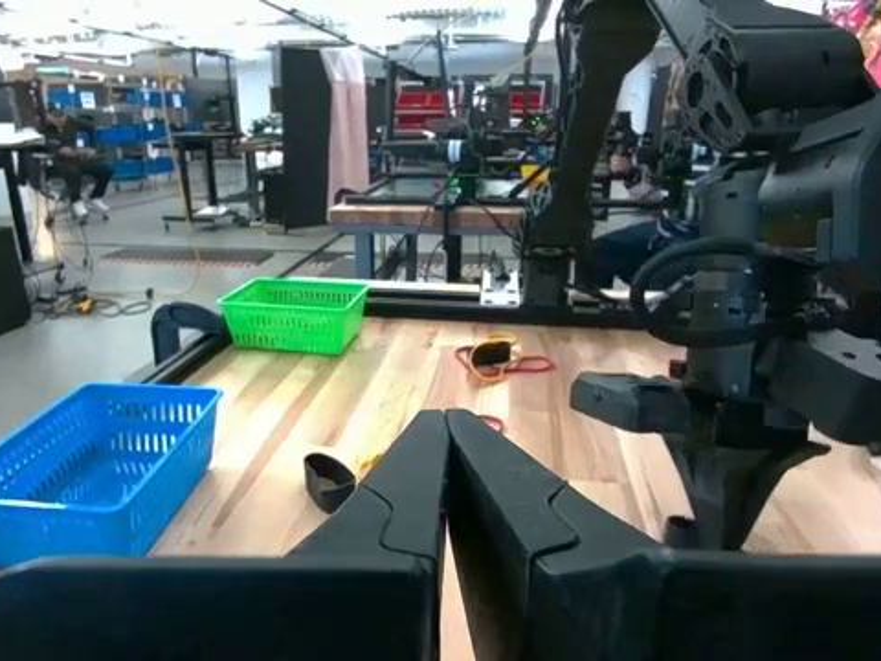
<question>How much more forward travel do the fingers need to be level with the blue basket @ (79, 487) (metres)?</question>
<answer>0.258</answer>
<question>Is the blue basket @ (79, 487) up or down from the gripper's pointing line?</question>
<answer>down</answer>
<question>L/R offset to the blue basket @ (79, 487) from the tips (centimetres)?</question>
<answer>left 23.3</answer>
